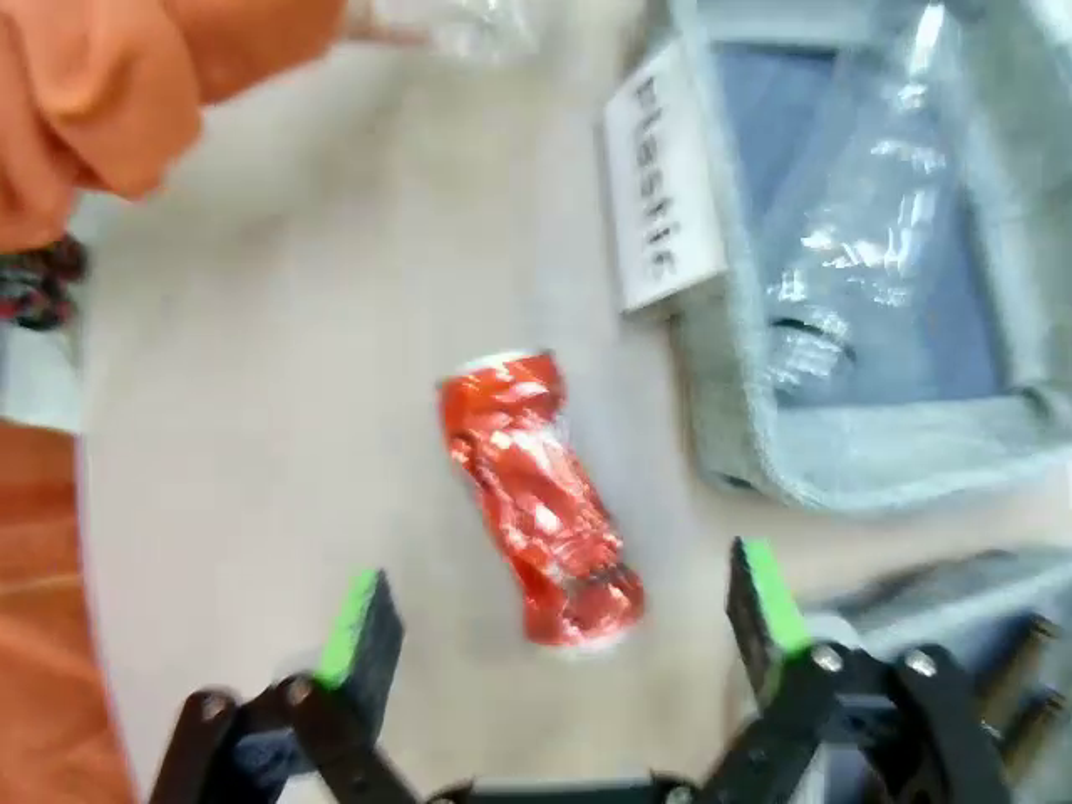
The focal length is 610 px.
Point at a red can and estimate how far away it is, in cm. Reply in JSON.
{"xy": [499, 406], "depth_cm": 22.5}
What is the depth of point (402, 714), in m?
0.254
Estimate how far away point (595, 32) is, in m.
0.295
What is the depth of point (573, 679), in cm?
25.9
